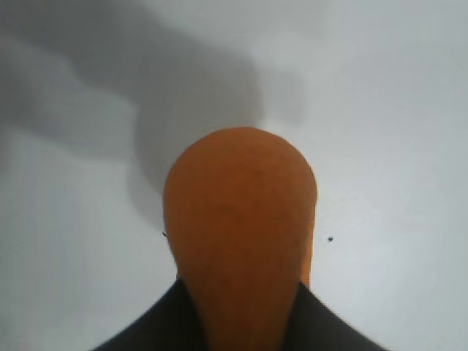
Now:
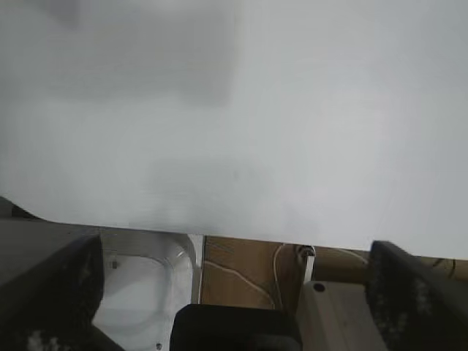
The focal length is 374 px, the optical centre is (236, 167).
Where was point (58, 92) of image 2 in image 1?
out of view
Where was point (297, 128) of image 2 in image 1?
out of view
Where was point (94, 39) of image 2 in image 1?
out of view
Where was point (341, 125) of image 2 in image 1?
out of view
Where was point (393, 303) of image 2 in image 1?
on the gripper
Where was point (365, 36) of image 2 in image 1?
out of view
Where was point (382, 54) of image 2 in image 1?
out of view
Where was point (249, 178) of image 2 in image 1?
out of view
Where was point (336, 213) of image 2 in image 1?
out of view
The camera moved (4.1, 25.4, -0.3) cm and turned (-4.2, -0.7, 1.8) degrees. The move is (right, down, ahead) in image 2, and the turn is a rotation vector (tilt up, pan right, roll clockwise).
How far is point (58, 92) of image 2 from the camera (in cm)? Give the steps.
In image 1: out of view, so can't triangulate
Depth by eye ≈ 26.3 cm
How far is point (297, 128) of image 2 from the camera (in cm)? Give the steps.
In image 1: out of view, so can't triangulate
Depth by eye ≈ 26.9 cm
